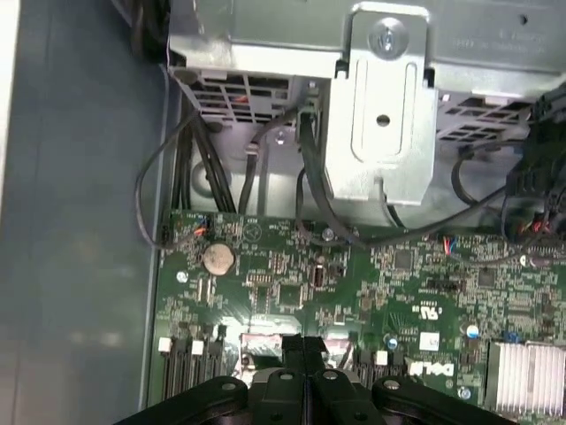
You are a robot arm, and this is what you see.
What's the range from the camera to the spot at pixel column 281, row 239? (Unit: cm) Maybe 23.7 cm.
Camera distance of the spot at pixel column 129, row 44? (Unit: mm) The depth is 173 mm.
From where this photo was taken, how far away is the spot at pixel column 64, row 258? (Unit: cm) It's about 13.2 cm away.
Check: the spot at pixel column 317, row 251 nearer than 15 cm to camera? no
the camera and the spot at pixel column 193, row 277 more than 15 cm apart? yes
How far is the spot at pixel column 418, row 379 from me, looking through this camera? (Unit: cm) Somewhere near 23.7 cm.
